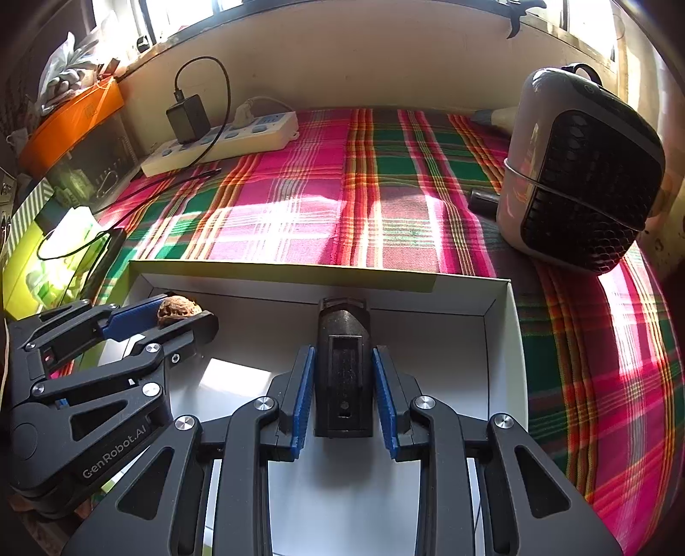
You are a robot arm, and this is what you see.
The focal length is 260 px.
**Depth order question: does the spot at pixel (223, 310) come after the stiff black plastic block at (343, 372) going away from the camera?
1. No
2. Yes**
2. Yes

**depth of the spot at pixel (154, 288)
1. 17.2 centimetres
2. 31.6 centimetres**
1. 17.2 centimetres

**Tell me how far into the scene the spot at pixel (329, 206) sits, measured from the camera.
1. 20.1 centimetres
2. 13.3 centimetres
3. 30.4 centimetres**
1. 20.1 centimetres

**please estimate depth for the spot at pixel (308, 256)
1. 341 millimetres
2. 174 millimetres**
2. 174 millimetres

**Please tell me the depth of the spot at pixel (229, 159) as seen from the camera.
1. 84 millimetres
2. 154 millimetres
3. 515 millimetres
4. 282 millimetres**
4. 282 millimetres

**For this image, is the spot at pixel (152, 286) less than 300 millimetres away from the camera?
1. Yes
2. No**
1. Yes

